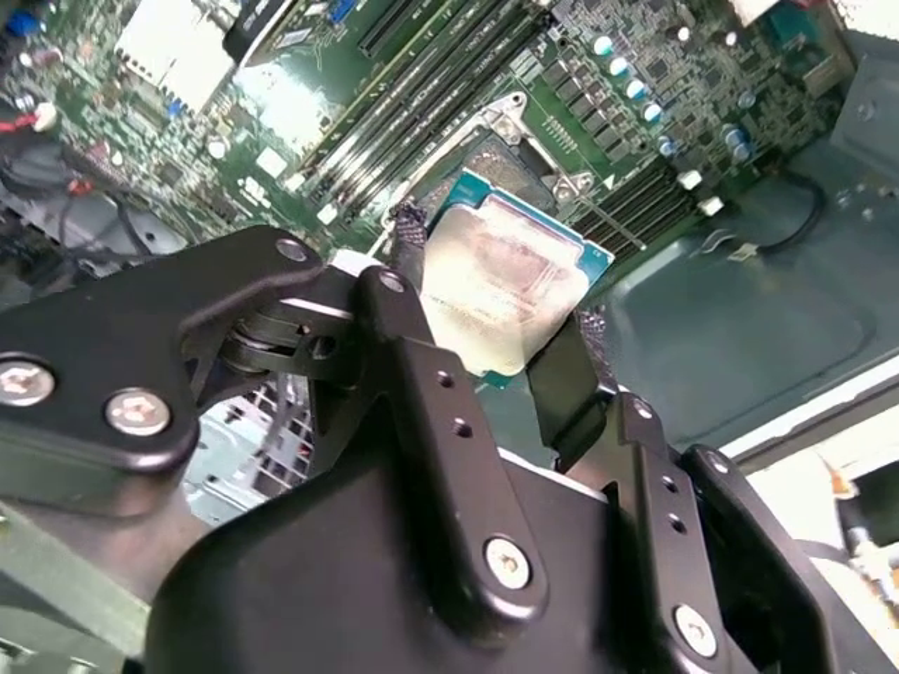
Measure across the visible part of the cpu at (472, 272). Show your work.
Physical size ≈ 4.2 cm
Endpoints: (424, 243), (560, 324)
Size in the image = √((560 − 424)² + (324 − 243)²) = 158 px
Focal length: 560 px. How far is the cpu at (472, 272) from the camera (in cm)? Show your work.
Distance = focal length × physical size ÷ size in the image = 560 × 4.2 ÷ 158 = 14.9 cm
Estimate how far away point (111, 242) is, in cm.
32.0
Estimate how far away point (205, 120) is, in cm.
28.6
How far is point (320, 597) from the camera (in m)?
0.06
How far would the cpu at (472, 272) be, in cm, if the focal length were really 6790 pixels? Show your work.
Distance = focal length × physical size ÷ size in the image = 6790 × 4.2 ÷ 158 = 180.5 cm
